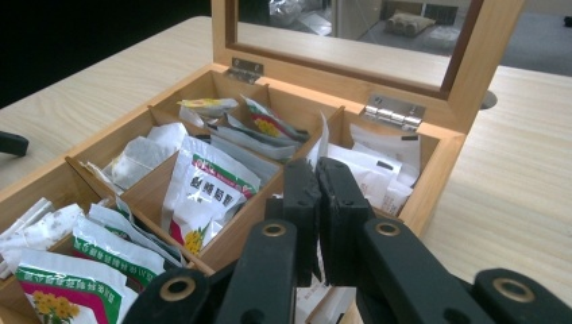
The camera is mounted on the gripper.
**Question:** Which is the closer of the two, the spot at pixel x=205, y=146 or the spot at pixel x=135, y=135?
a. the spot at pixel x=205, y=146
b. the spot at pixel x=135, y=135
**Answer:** a.

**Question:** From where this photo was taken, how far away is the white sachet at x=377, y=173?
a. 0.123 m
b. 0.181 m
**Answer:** b.

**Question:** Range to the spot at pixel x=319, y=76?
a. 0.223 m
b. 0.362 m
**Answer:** a.

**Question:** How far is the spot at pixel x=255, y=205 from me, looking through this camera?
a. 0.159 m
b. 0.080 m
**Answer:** a.

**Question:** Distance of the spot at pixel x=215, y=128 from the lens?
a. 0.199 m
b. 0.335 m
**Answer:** a.

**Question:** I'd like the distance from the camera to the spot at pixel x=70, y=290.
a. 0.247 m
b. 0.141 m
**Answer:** b.

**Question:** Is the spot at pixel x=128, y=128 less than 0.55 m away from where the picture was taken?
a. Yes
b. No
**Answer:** a.

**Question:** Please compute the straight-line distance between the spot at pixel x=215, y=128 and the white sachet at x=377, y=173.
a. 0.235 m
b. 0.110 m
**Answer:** b.

